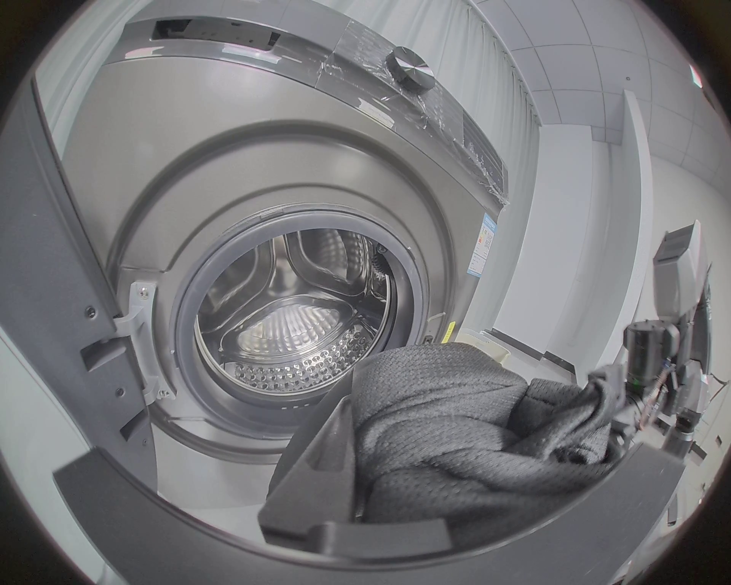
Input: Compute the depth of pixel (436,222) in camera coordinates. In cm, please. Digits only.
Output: 25.3
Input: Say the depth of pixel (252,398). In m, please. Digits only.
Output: 0.260
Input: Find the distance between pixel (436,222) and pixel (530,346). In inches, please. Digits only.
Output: 94.5
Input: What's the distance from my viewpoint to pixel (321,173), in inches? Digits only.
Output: 6.5
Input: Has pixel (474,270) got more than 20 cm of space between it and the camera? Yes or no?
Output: Yes
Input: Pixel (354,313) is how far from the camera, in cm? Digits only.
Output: 61.0
